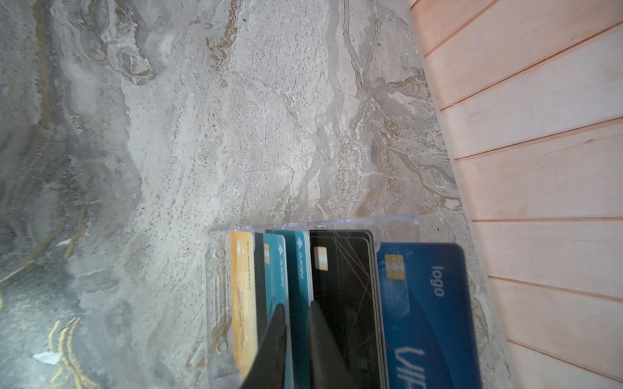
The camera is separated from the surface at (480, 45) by 9.5 inches.
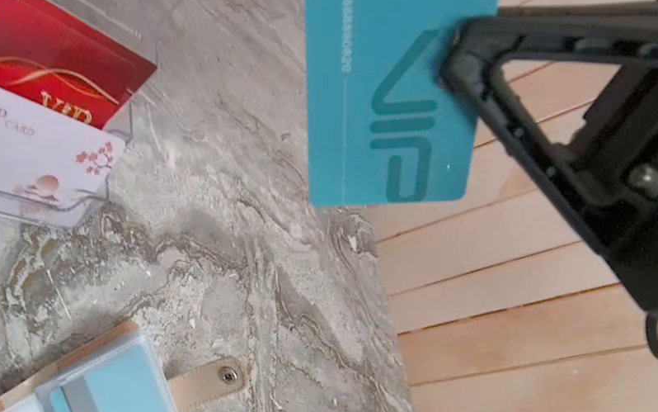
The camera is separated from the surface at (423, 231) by 30.2 inches.
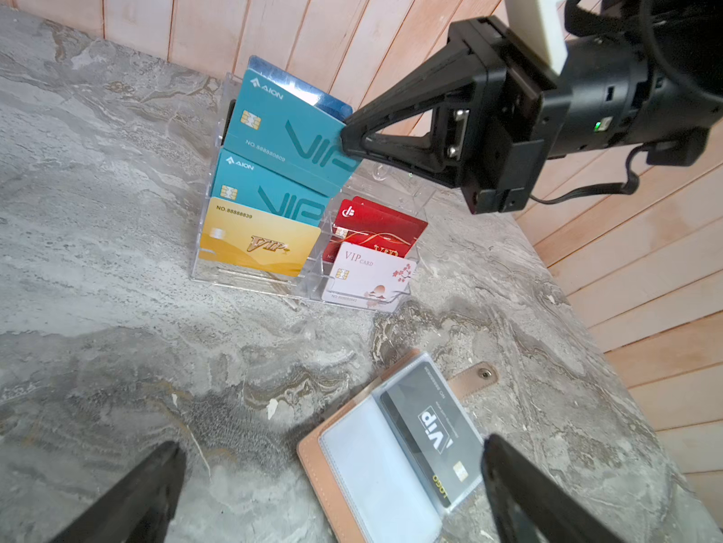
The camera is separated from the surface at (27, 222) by 6.9 inches.
